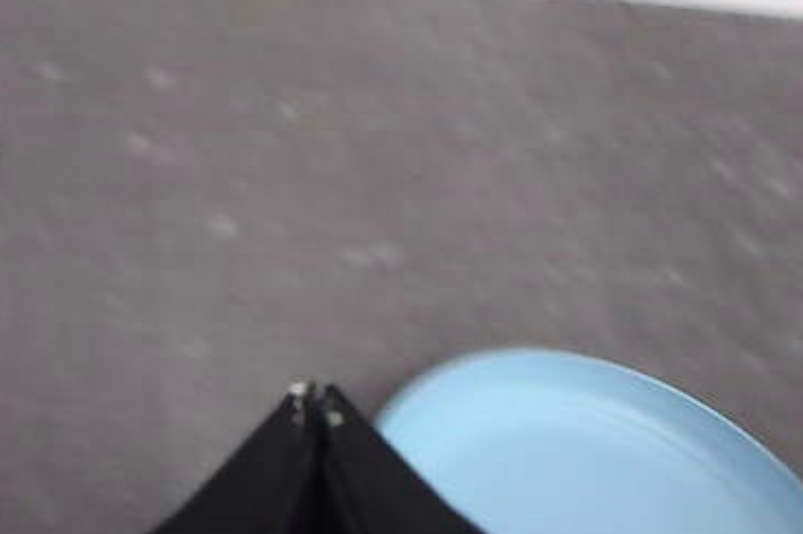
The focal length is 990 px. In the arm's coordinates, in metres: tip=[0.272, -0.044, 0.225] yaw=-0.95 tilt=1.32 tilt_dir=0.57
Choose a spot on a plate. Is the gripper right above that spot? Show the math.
Plate: pixel (627, 491)
Going straight down, the gripper lands: below the picture
Gap right in the picture ≈ 0.178 m
Gap up in the picture ≈ 0.185 m
Picture right, in the arm's axes = (cos(yaw), sin(yaw)) = (cos(-0.95), sin(-0.95)) = (0.582, -0.813)
Picture up, in the arm's axes = (-sin(yaw), cos(yaw)) = (0.813, 0.582)
Move = gap right · picture right + gap up · picture up = 0.178 · (0.582, -0.813) + 0.185 · (0.813, 0.582) = (0.254, -0.037) m
Goal = tip + move = (0.272, -0.044) + (0.254, -0.037) = (0.526, -0.081) m
Length of the move = √(0.254² + (-0.037)²) = 0.257 m
Lined up (within 0.02 m)? 0.257 ≥ 0.02, so no
